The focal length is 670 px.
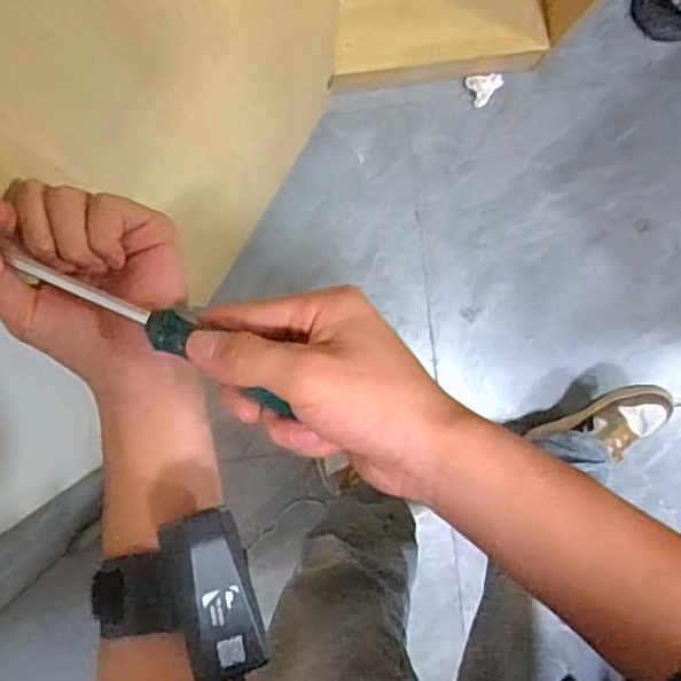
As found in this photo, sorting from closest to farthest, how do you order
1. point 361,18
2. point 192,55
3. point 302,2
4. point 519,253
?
point 192,55, point 302,2, point 361,18, point 519,253

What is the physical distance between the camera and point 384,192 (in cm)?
119.1

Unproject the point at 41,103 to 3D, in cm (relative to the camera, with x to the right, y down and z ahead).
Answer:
(-14.4, -11.4, 32.3)

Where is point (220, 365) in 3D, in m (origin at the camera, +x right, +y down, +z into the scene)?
(-0.052, 0.011, 0.288)

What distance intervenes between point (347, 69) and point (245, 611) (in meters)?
1.011

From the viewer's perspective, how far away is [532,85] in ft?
3.876

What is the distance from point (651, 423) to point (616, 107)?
55.9 centimetres

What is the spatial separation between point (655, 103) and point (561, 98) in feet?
0.550

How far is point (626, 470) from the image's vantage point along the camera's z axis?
4.004 feet

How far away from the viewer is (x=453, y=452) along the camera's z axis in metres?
0.270

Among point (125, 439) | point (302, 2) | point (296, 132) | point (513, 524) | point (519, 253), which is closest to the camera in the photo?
point (513, 524)

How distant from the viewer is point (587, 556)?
0.258 meters

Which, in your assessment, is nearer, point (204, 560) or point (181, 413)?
point (204, 560)

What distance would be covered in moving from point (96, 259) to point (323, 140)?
906 millimetres

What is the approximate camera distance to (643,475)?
4.028ft

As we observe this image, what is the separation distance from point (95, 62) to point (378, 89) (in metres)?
0.892

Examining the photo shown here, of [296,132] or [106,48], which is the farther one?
[296,132]

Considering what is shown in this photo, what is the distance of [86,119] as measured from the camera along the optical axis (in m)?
0.374

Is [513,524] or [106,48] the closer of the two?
[513,524]

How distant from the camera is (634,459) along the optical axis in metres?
1.226

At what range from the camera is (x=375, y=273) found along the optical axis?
119.7 cm

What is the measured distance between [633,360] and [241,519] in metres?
0.761

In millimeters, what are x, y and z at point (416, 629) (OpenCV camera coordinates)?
(135, 512, 1184)
